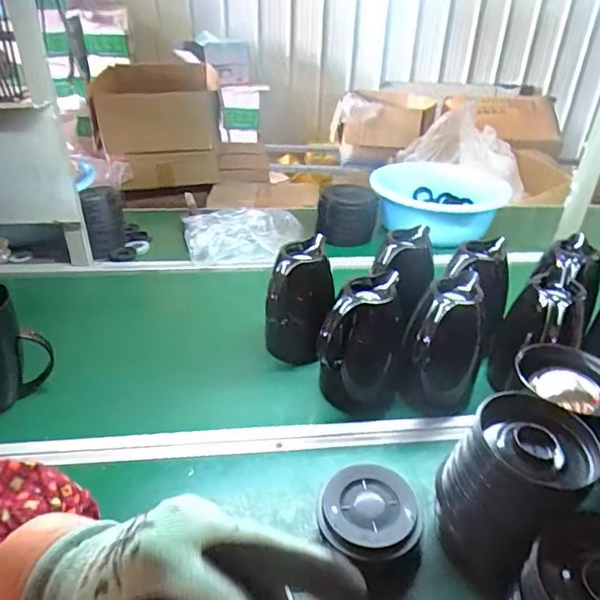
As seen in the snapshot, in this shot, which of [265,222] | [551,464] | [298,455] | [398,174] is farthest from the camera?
[398,174]

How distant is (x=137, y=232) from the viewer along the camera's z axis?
124.5 cm

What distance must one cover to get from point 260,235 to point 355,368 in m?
0.569

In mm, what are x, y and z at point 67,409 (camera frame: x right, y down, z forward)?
(-515, 243, 1081)

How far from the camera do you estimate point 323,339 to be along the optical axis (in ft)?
2.348

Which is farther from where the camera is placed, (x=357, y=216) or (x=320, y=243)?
(x=357, y=216)

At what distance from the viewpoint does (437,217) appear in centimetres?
128.5

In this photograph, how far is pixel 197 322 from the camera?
1.135 meters

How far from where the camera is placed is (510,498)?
55.2cm

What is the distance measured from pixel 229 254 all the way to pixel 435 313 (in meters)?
0.594

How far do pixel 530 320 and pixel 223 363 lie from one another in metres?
0.599

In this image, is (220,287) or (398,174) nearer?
(220,287)

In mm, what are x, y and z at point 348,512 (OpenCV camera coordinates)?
(56, 249, 573)

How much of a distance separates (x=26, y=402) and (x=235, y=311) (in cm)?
50.7

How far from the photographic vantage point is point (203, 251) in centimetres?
114.7

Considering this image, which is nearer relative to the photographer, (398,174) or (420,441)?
(420,441)

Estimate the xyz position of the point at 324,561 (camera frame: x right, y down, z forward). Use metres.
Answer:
(0.012, 0.123, 0.230)

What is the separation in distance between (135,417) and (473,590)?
2.543 ft

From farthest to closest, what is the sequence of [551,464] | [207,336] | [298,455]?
[207,336] → [298,455] → [551,464]

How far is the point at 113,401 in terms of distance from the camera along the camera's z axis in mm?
1100

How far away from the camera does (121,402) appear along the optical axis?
1.100 metres

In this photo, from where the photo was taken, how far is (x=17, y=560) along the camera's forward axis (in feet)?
0.860

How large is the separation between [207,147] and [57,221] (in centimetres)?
91.3
